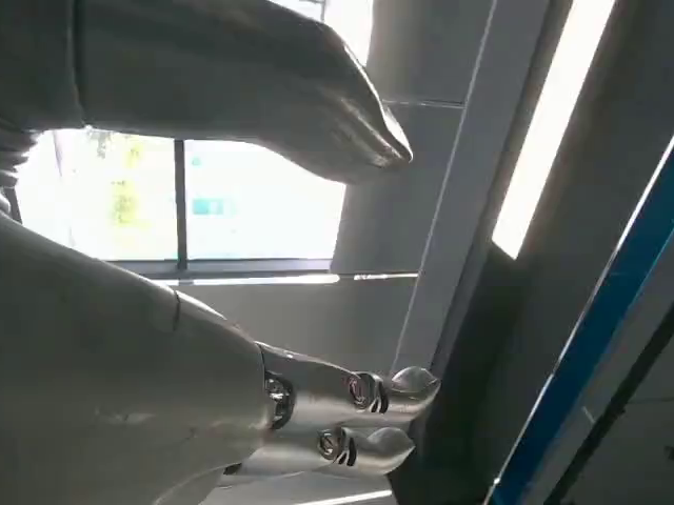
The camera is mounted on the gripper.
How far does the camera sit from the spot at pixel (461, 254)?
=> 3.39 m.
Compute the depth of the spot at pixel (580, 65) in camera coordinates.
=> 1.84 m.
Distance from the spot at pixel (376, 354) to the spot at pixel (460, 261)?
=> 1.02 m.
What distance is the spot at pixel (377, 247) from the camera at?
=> 3.28 m.
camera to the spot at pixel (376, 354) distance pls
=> 3.74 m.
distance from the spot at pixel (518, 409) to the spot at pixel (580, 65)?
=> 2.50 m.
